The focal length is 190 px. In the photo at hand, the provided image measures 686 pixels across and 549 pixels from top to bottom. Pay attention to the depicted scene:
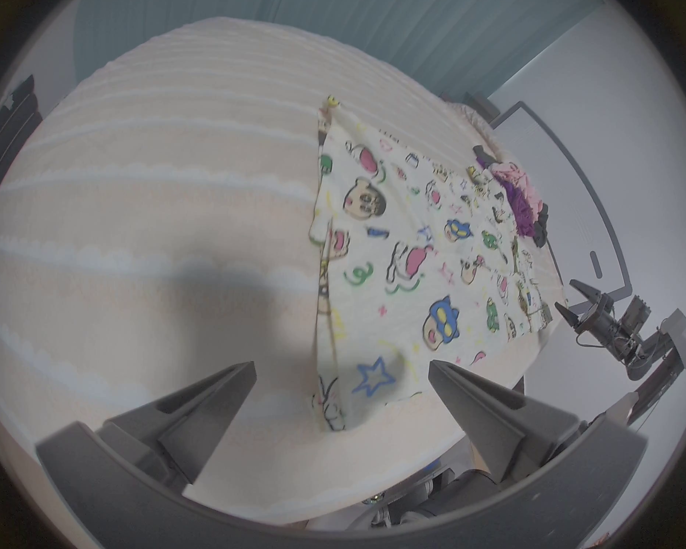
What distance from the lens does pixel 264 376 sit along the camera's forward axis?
0.321 feet

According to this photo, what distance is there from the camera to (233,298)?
0.10 m

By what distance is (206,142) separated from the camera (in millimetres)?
126

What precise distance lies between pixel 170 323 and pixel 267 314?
0.06 metres

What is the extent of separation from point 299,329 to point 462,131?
3.248ft

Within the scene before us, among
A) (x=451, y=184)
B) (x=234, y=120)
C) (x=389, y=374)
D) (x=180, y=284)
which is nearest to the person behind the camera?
(x=180, y=284)

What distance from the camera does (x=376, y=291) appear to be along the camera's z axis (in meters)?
0.14

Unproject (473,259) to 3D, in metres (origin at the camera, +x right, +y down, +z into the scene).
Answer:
(0.186, -0.020, 0.239)

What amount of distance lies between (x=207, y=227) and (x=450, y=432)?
274 mm

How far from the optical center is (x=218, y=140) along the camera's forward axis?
13.2cm

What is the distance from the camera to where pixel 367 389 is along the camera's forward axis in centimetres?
10.8

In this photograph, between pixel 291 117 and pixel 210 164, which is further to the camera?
pixel 291 117

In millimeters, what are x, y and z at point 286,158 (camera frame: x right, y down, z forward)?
(-52, -108, 156)

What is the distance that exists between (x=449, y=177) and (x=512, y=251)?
265 millimetres

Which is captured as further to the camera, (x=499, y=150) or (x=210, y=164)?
(x=499, y=150)

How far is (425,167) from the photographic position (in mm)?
271

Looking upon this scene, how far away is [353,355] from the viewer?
0.361ft

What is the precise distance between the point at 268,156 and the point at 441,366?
0.665 feet

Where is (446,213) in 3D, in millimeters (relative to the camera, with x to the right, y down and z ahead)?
(152, -89, 252)

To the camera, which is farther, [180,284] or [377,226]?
[377,226]

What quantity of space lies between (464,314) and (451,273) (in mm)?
46

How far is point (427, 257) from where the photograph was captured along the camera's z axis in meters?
0.17

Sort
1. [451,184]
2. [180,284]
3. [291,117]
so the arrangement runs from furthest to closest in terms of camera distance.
[451,184] → [291,117] → [180,284]
